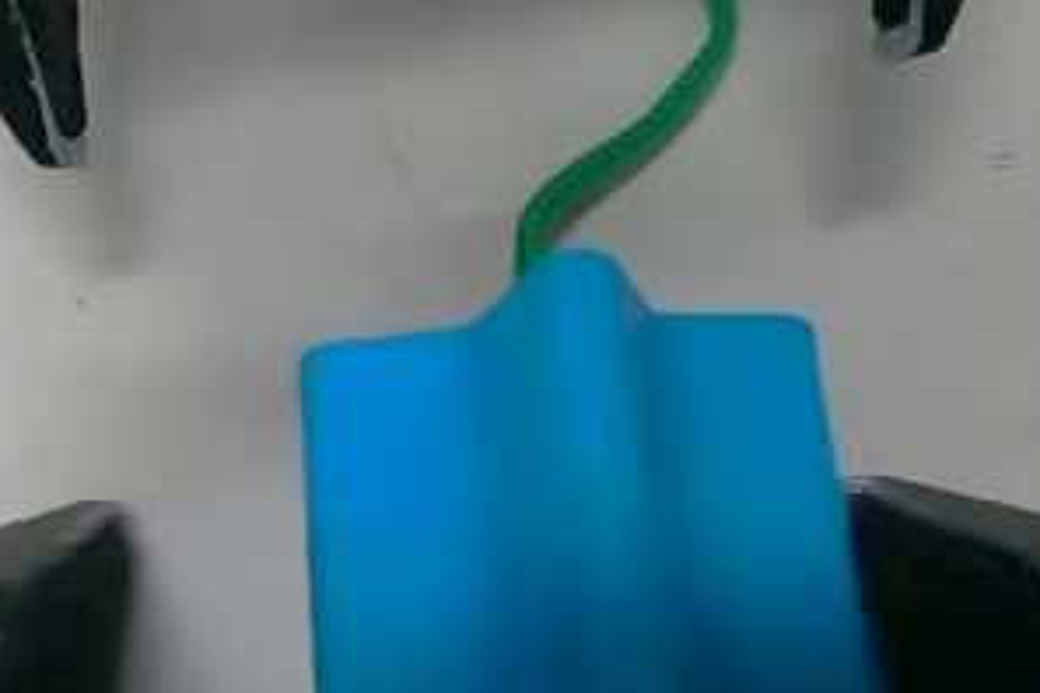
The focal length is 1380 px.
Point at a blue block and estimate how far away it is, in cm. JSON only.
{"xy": [586, 565], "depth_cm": 8.0}
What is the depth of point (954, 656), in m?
0.084
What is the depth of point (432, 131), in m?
0.112
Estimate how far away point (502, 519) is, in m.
0.086
